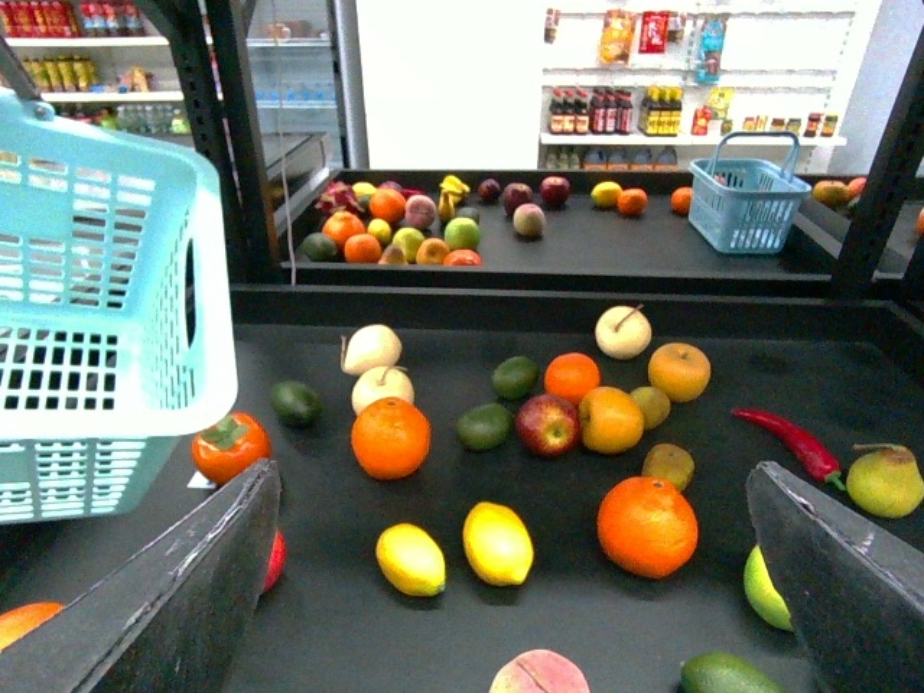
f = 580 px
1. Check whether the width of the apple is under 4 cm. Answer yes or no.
No.
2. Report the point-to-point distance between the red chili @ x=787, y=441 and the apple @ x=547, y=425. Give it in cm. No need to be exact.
33 cm.
